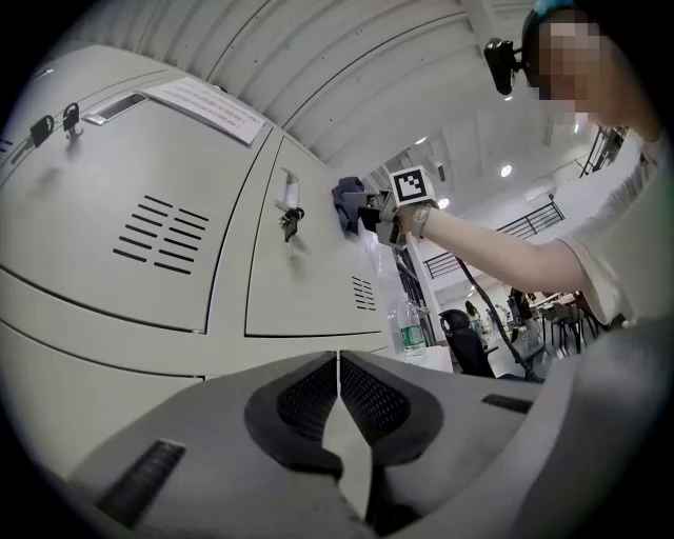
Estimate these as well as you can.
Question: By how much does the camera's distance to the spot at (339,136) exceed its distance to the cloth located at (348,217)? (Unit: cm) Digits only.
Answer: 80.0

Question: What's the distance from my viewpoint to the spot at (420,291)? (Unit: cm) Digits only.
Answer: 462.3

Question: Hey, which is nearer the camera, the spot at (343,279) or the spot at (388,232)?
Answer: spot at (343,279)

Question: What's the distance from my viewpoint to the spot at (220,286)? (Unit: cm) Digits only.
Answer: 11.7

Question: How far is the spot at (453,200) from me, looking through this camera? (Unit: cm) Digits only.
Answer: 453.5

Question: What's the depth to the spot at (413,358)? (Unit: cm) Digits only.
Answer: 40.2

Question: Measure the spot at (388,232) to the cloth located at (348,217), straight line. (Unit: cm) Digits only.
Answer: 9.4

